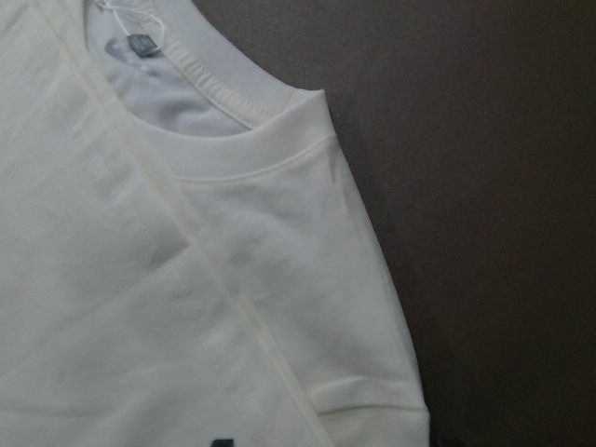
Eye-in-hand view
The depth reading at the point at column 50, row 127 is 8 inches.
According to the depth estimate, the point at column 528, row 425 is 6 inches from the camera.
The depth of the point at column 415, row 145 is 7 inches.
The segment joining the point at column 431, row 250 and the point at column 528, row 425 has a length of 3 inches.
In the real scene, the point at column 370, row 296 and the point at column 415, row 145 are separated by 3 inches, point to point.
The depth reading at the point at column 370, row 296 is 7 inches.
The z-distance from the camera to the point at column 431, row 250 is 7 inches.
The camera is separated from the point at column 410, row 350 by 7 inches.
